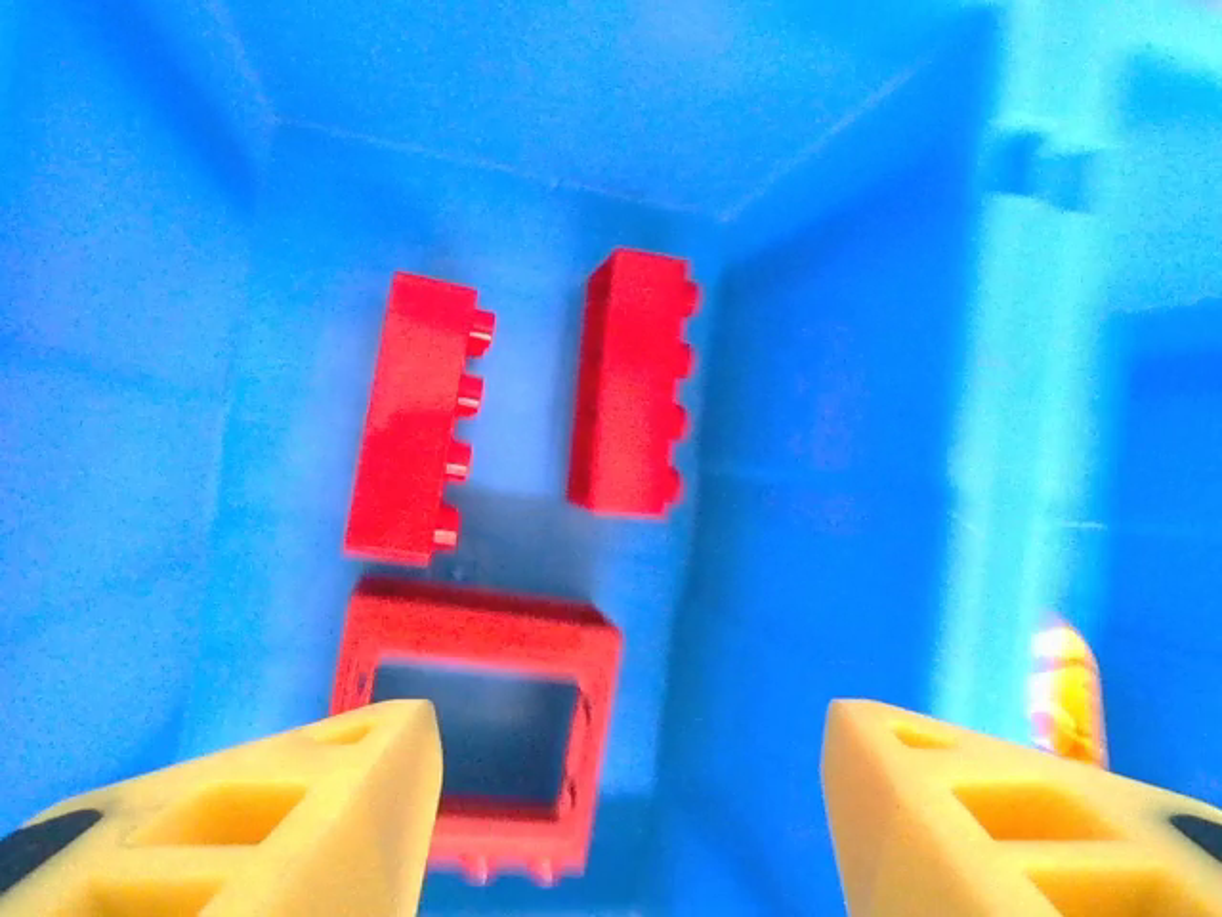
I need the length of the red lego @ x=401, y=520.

6.4 cm

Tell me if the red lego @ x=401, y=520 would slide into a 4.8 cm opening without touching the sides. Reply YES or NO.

YES

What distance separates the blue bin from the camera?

12.7 cm

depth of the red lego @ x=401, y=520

16.8 cm

